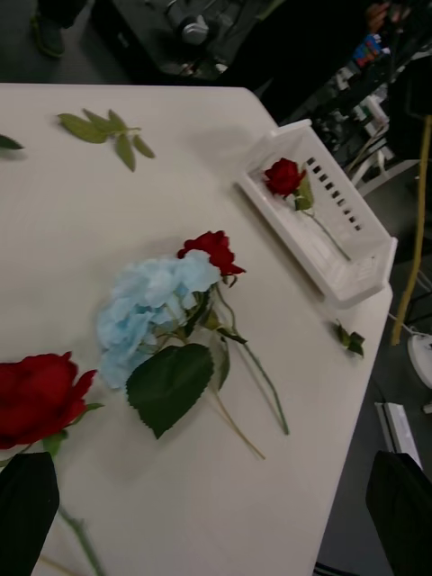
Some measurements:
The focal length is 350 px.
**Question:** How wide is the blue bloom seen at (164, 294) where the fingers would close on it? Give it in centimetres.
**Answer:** 8.0 centimetres

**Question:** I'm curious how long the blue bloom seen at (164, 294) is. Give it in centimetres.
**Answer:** 15.2 centimetres

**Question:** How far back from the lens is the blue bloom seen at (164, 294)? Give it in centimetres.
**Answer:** 35.8 centimetres

